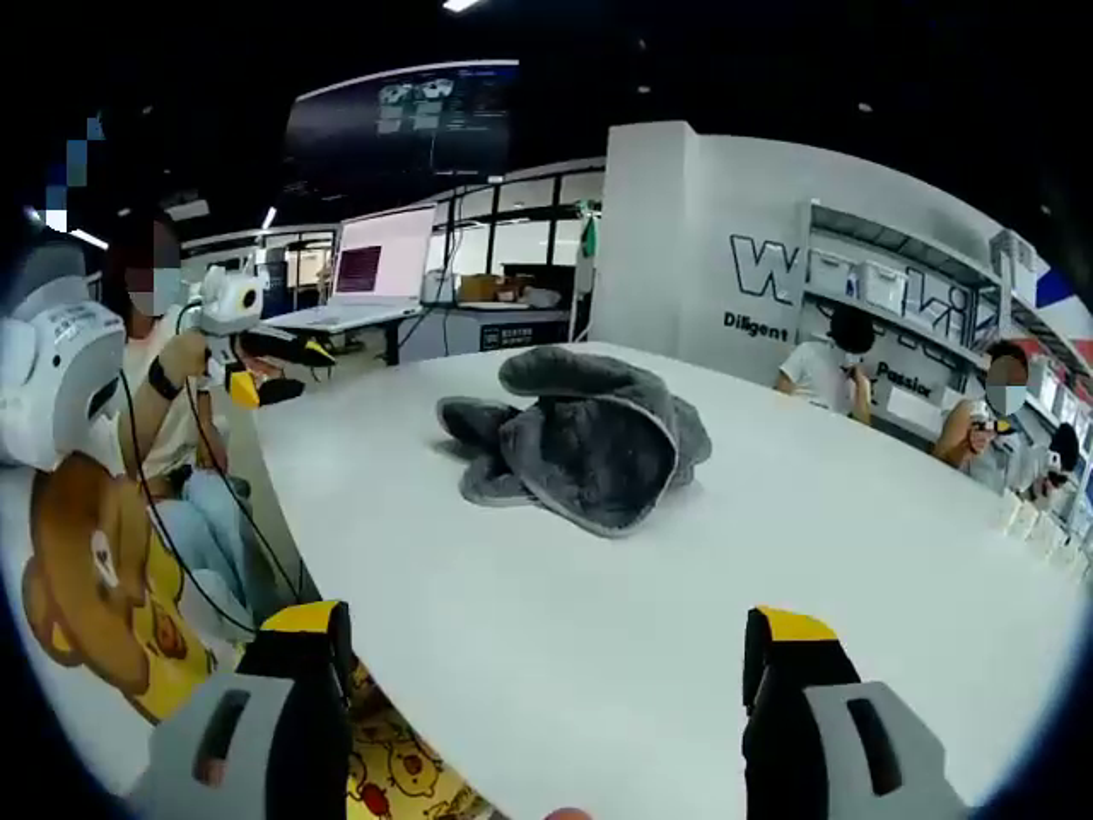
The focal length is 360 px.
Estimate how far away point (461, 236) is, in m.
4.68
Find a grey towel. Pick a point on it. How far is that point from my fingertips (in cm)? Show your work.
Where the fingertips would meet: pixel (577, 584), depth ≈ 12.8 cm
Grey towel: pixel (605, 439), depth ≈ 33.4 cm
Ahead = object depth - fingertip depth = 33.4 - 12.8 = 20.6 cm
Right of the fingertips ≈ 4.2 cm
Down from the fingertips ≈ -5.3 cm
Straight-line distance = √(ahead² + right² + down²) = √(20.6² + 4.2² + (-5.3)²) = 21.7 cm
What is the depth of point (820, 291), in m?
1.76
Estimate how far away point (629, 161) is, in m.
2.47
